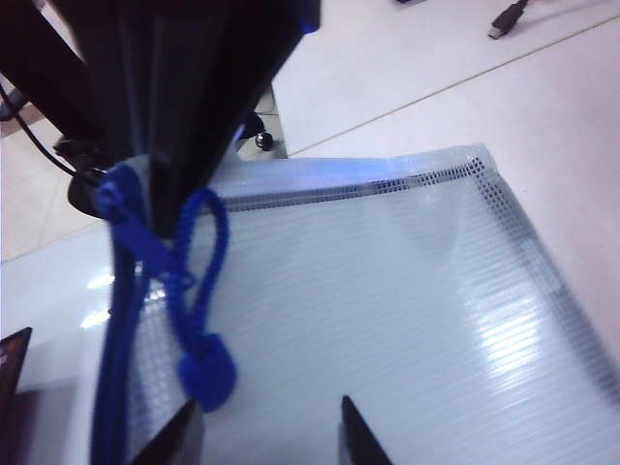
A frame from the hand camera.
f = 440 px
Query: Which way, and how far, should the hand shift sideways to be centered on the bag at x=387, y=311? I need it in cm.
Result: Close to 5.6 cm right.
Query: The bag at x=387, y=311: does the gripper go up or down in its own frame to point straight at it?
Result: The gripper should go down.
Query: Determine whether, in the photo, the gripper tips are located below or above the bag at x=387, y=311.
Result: The gripper tips appear below the bag at x=387, y=311 in the photo.
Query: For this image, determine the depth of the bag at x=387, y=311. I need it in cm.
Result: It's 30.9 cm away.
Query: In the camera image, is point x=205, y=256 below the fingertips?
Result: No.
